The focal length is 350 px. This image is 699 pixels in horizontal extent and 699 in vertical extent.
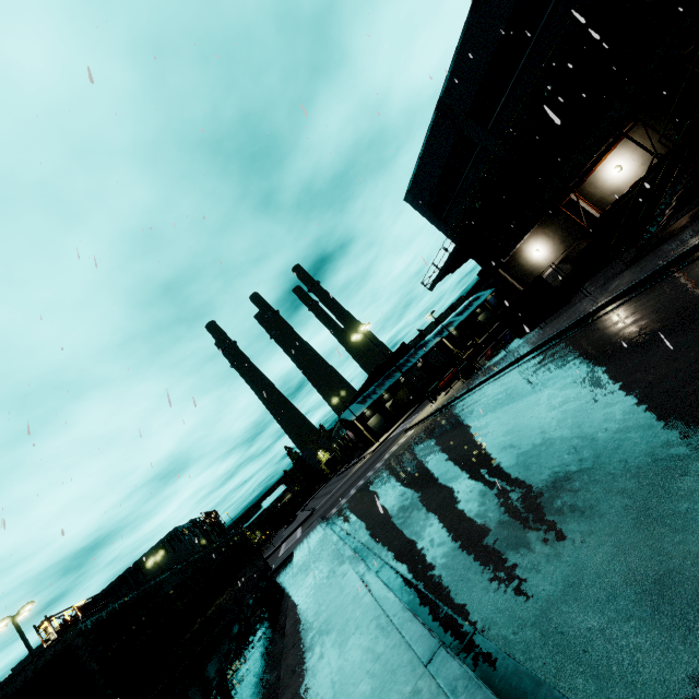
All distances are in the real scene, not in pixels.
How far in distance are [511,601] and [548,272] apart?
20.9 metres

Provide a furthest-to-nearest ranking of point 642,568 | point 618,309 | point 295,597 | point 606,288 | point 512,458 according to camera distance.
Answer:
point 606,288 > point 295,597 > point 618,309 > point 512,458 > point 642,568

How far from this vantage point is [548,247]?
2447 cm

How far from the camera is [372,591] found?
24.0 ft

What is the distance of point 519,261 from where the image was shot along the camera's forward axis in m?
26.9

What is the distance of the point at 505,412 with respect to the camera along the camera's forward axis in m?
11.8

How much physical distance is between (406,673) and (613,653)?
100 inches

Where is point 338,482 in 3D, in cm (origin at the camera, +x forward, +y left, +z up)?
(6059, 199, -2301)

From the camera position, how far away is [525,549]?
16.3ft

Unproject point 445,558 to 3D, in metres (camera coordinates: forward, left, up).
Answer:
(6.69, -1.83, -4.00)

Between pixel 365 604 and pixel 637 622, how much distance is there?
549 cm

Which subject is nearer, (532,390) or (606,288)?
(532,390)

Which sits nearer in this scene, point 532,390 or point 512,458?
point 512,458

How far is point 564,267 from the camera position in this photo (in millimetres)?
20656

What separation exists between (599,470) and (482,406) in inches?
423

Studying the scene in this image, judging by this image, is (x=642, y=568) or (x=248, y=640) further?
(x=248, y=640)

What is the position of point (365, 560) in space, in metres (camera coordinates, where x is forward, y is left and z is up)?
(10.36, -0.47, -6.26)

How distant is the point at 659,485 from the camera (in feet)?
13.2

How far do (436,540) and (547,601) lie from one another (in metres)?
4.04

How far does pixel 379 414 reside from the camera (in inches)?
2611

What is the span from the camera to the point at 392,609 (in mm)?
5961

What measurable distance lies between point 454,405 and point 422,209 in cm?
1776

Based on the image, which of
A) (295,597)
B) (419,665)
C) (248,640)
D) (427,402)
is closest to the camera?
(419,665)
